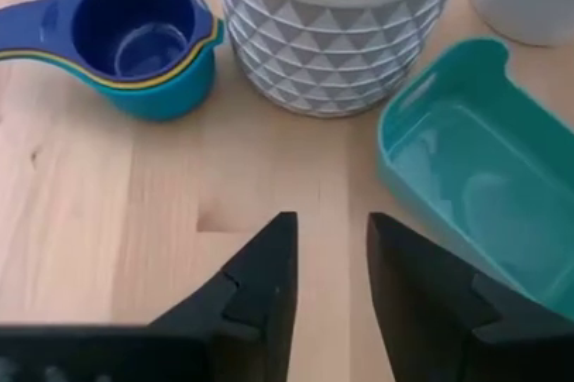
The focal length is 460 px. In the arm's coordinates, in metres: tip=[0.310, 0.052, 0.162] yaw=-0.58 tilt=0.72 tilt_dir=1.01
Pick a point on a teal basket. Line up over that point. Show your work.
Teal basket: at (519, 195)
Spot straight below the gripper: (314, 295)
Gap right in the image ≈ 0.130 m
Gap up in the image ≈ 0.061 m
Image right, in the arm's axes = (cos(yaw), sin(yaw)) = (cos(-0.58), sin(-0.58)) = (0.836, -0.548)
Image up, in the arm's axes = (-sin(yaw), cos(yaw)) = (0.548, 0.836)
Move = gap right * image right + gap up * image up = 0.130 * (0.836, -0.548) + 0.061 * (0.548, 0.836) = (0.142, -0.020) m
New position = tip + move = (0.310, 0.052) + (0.142, -0.020) = (0.452, 0.032) m
Length of the move = sqrt(0.142^2 + (-0.020)^2) = 0.143 m
Lined up to begin with (within 0.02 m)? 0.143 >= 0.02, so no
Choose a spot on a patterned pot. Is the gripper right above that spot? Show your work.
Patterned pot: at (336, 6)
Spot straight below the gripper: (314, 295)
Gap right in the image ≈ 0.006 m
Gap up in the image ≈ 0.106 m
Image right, in the arm's axes = (cos(yaw), sin(yaw)) = (cos(-0.58), sin(-0.58)) = (0.836, -0.548)
Image up, in the arm's axes = (-sin(yaw), cos(yaw)) = (0.548, 0.836)
Move = gap right * image right + gap up * image up = 0.006 * (0.836, -0.548) + 0.106 * (0.548, 0.836) = (0.063, 0.085) m
New position = tip + move = (0.310, 0.052) + (0.063, 0.085) = (0.373, 0.137) m
Length of the move = sqrt(0.063^2 + 0.085^2) = 0.106 m
Lined up (within 0.02 m)? 0.106 >= 0.02, so no
